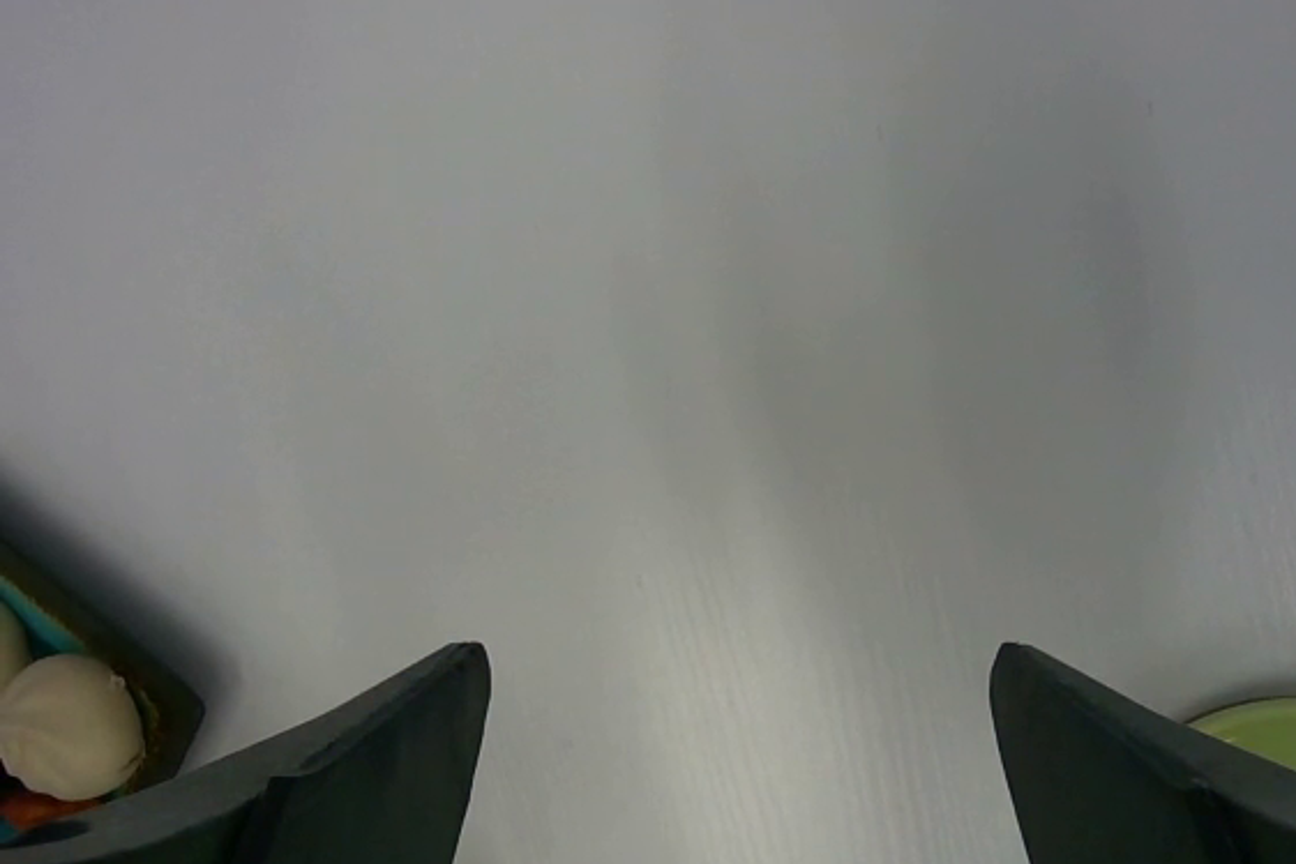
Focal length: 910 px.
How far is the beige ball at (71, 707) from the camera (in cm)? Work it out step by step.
Physical size ≈ 5.6 cm
Edge pixels: (71, 655), (71, 798)
Apparent size = 798 − 655 = 143 px
Depth = focal length × physical size ÷ apparent size = 910 × 5.6 ÷ 143 = 35.6 cm
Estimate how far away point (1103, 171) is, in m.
0.250
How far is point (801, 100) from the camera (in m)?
0.271
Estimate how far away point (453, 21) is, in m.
0.299
